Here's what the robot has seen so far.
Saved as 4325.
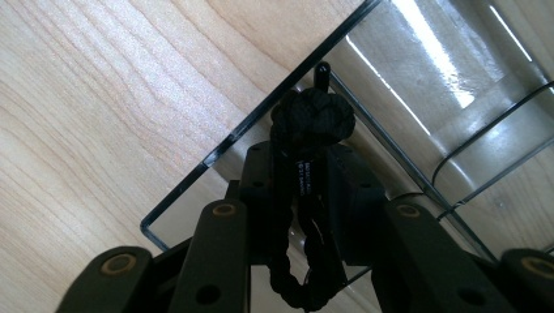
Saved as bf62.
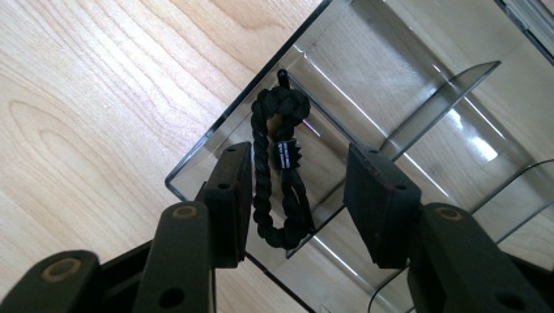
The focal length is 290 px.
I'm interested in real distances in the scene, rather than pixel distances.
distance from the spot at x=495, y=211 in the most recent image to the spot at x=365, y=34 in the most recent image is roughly 11.3 cm
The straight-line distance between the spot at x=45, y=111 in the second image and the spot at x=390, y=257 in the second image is 18.1 cm.
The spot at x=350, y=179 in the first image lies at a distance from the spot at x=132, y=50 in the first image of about 9.0 cm.
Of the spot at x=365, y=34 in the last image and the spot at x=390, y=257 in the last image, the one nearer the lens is the spot at x=390, y=257 in the last image.
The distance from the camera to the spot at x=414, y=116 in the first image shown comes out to 10.3 cm.
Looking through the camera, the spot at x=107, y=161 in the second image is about 15.5 cm away.
